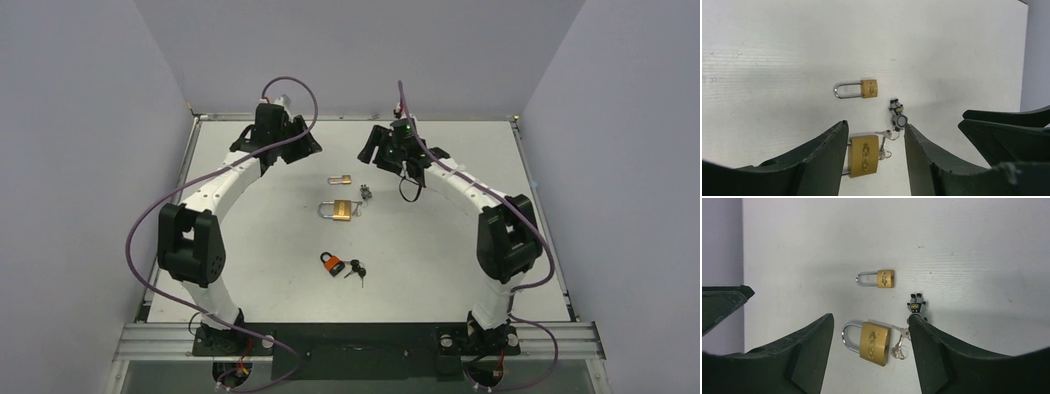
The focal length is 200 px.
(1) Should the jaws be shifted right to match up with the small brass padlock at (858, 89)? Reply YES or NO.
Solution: NO
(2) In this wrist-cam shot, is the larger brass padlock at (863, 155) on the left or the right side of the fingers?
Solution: left
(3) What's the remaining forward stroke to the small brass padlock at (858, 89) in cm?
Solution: 14.5 cm
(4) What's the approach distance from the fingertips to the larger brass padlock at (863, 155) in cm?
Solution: 5.9 cm
